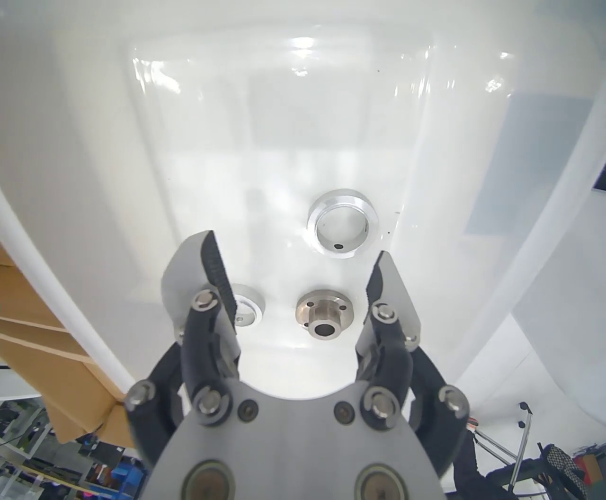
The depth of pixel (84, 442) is 248.2 centimetres.
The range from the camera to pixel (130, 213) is 18.2 centimetres.
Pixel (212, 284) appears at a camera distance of 10.1 centimetres.
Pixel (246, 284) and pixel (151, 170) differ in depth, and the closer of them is pixel (151, 170).
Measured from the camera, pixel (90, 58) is 12.4 centimetres away.
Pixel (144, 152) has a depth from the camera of 15.3 centimetres.
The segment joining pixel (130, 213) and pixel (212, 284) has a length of 13.5 centimetres.
